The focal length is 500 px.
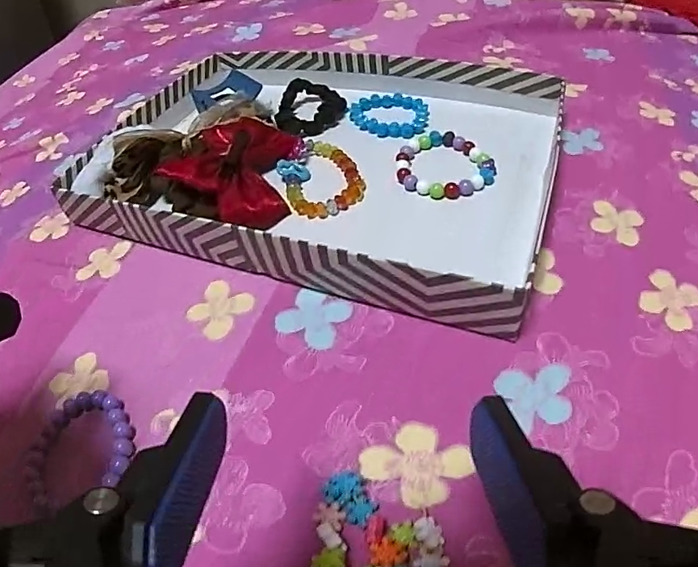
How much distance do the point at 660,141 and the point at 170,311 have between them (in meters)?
0.376

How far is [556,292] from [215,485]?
0.626 ft

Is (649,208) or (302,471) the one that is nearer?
(302,471)

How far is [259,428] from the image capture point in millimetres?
213

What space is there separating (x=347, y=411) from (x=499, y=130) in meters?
0.246

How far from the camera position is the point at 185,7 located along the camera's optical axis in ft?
2.564

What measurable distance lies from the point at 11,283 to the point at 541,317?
0.357 meters

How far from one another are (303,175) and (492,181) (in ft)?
0.414

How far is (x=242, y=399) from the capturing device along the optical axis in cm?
22.4

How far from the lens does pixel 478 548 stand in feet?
0.540

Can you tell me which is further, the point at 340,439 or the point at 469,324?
the point at 469,324

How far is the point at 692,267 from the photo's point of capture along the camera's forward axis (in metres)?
0.239

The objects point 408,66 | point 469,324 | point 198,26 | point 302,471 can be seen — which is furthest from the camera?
point 198,26

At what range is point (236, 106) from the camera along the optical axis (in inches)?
13.85

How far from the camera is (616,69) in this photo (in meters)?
0.418

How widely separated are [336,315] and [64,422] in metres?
0.158

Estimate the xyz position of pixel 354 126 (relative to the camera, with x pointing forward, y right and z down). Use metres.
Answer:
(0.374, 0.005, -0.123)

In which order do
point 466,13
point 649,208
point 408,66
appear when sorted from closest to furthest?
1. point 649,208
2. point 408,66
3. point 466,13

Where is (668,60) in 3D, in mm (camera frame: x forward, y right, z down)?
(433, 364, -252)

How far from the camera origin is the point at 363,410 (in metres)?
0.213

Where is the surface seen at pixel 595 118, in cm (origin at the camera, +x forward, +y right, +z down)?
(35.4, 20.3, -13.5)

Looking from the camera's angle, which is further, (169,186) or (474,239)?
(169,186)

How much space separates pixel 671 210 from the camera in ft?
0.893
